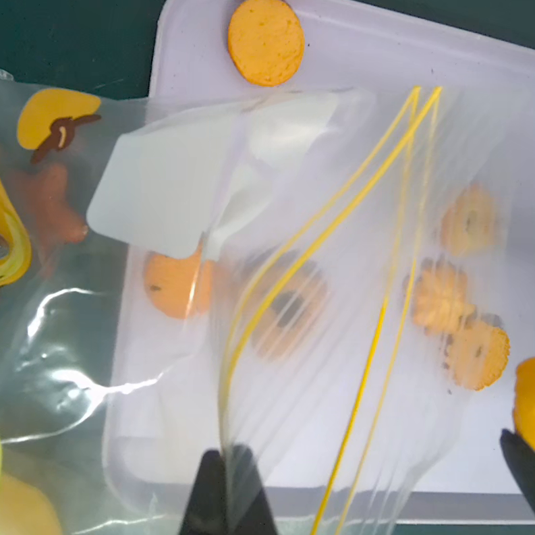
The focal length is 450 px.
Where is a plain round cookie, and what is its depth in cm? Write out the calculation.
Location: (264, 32)
Endpoints: (231, 58), (299, 23)
Apparent size = sqrt((299 - 231)**2 + (58 - 23)**2) = 76 px
True size ~ 4.0 cm
Depth = focal length * true size / apparent size = 450 * 4.0 / 76 = 23.7 cm
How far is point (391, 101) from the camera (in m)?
0.258
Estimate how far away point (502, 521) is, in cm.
29.1
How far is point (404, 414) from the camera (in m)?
0.273
